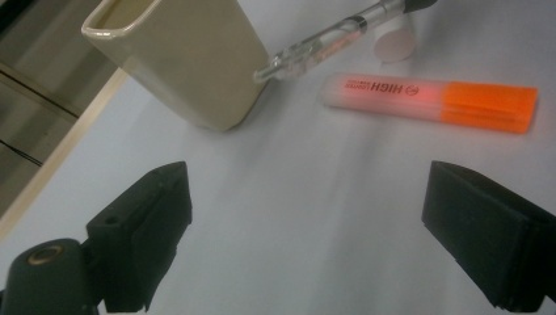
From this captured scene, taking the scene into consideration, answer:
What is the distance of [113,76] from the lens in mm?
460

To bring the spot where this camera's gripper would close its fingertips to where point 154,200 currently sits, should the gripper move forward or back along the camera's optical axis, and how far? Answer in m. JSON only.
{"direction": "back", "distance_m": 0.041}

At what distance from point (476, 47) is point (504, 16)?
0.029 metres

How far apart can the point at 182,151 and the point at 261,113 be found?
3.20 inches

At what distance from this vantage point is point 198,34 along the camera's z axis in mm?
178

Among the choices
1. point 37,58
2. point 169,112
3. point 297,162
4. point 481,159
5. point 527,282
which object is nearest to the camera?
point 527,282

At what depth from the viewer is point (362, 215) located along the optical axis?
0.533 feet

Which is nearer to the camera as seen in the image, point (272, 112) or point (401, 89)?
point (401, 89)

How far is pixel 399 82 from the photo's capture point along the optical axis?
0.586 feet

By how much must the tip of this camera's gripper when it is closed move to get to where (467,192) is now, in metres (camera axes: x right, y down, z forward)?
(0.042, 0.002, -0.037)

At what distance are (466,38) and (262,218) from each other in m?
0.182

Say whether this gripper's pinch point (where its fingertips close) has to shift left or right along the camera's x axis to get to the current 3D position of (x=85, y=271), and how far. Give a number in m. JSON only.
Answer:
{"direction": "left", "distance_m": 0.048}

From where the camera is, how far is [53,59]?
47.81 inches

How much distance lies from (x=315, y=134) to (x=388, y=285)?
0.349 ft

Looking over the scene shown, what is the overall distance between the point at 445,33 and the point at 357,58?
6.1 centimetres

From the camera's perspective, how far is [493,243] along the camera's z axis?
0.225ft

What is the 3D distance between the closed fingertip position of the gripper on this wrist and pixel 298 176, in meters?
0.081

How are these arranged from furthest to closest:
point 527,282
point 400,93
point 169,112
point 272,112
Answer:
point 169,112
point 272,112
point 400,93
point 527,282

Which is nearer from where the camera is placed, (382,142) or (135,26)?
(135,26)

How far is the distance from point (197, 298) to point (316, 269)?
0.082m

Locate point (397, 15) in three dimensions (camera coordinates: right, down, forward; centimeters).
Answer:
(6.9, -8.3, 16.4)

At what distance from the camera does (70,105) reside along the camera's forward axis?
1286 millimetres

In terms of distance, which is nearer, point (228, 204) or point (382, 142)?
point (382, 142)

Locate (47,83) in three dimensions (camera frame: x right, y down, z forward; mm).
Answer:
(-986, -318, 1206)

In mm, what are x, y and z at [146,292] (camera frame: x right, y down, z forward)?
(-32, 32, 68)

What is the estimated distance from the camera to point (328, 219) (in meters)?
0.170

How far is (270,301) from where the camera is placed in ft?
0.529
